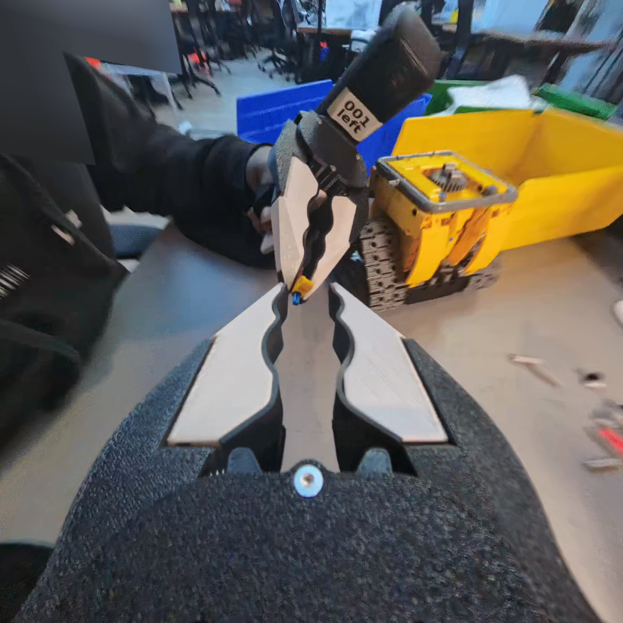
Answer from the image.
The point at column 81, row 290 appears at a camera distance of 21.5 cm.
The z-distance from the camera to the point at column 213, row 213 is 32.5 cm.
For the yellow tracked toy vehicle at column 438, row 215 versus the connector at column 302, row 285, closer to the camera is the connector.
Measured from the camera, the blue bin at column 276, row 104 is 47.5 cm away.
From the camera's viewpoint, the farther of the point at column 255, row 34 and the point at column 228, row 258 is the point at column 255, row 34.
Taking depth into account, the point at column 213, row 213 and the blue bin at column 276, row 104 are 30.0 cm apart.
Looking through the camera, the point at column 220, row 190 is about 29.6 cm away.
From the lens, the point at column 348, row 105 is about 20.2 cm away.
